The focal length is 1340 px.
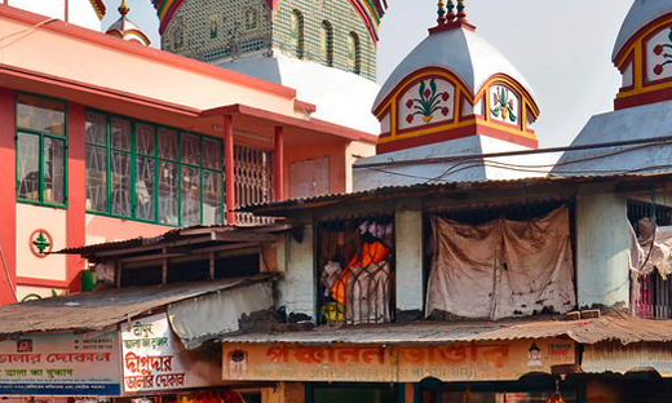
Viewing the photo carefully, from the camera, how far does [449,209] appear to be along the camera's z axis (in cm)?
1395

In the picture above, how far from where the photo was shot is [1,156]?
55.7 ft

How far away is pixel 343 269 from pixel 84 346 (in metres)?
2.91

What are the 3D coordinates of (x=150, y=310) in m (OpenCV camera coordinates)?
(-1.85, 1.09, 13.32)

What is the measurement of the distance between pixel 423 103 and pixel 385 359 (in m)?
14.1

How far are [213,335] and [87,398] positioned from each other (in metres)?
1.65

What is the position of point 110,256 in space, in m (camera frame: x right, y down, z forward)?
(-2.83, 0.69, 16.65)

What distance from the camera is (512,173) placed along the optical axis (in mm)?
25155

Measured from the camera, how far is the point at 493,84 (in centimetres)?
2628

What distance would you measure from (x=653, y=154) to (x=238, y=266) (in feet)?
28.6

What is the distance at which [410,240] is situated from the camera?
45.9ft

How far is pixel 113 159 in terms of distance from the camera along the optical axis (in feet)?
61.2

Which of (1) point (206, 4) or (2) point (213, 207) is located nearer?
(2) point (213, 207)

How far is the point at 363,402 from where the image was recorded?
49.7 feet

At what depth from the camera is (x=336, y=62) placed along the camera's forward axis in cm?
2819

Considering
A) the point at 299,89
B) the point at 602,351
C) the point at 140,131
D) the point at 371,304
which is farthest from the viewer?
the point at 299,89

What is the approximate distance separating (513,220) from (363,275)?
1.73m

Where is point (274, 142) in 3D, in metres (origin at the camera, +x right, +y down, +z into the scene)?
(-0.93, -0.89, 20.31)

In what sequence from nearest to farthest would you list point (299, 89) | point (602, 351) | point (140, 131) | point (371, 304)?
point (602, 351) → point (371, 304) → point (140, 131) → point (299, 89)

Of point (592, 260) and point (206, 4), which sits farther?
point (206, 4)

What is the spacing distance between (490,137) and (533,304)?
42.0ft

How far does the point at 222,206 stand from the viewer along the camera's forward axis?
20.3 metres
